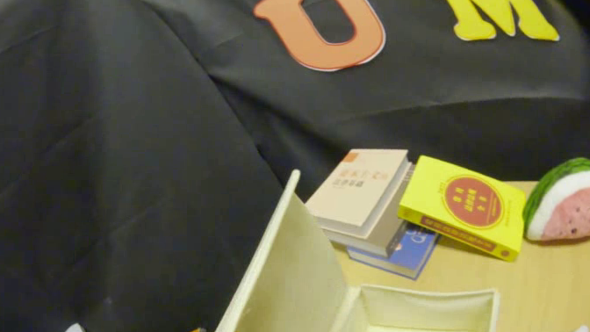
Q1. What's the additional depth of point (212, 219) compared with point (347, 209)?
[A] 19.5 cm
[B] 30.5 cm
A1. [B]

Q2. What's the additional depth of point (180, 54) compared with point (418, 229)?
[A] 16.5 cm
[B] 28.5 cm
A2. [B]

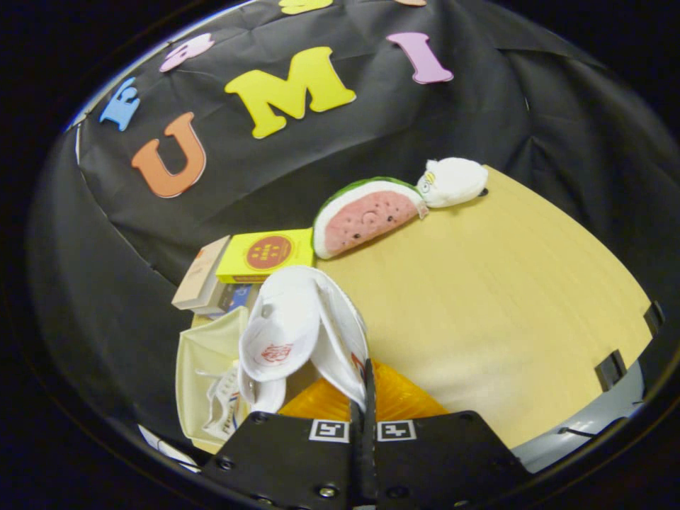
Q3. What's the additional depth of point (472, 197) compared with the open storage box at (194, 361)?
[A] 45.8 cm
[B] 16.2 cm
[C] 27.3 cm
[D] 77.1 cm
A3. [B]

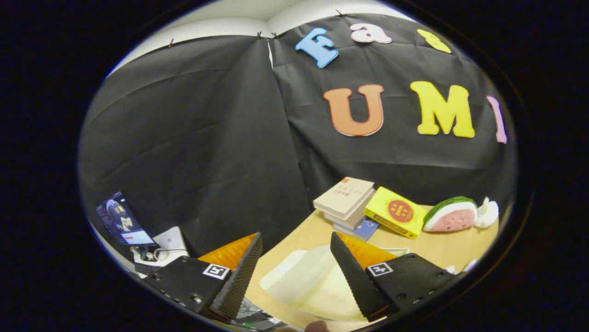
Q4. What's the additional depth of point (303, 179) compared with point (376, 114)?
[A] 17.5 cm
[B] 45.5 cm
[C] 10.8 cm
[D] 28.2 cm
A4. [B]

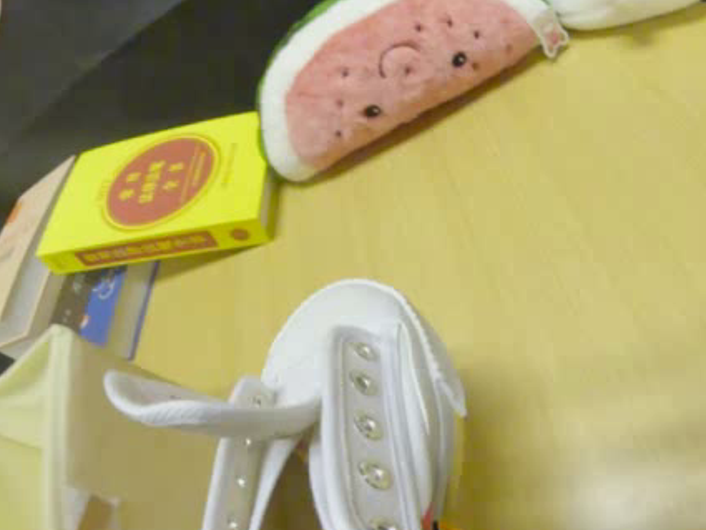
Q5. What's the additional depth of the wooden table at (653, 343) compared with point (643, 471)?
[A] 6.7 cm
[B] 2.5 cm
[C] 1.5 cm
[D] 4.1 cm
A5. [D]

